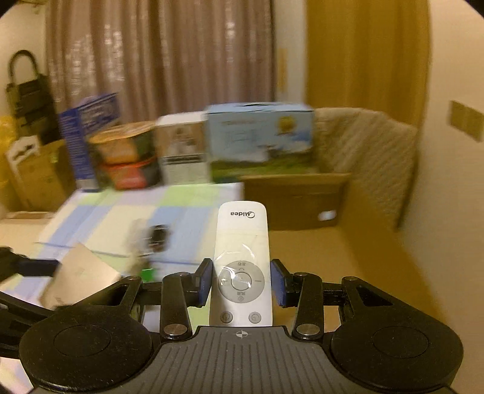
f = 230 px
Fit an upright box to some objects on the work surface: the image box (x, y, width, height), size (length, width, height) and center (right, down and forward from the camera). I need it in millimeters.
small black object: [149, 225, 20, 27], [56, 34, 20], [-169, 85, 440] mm

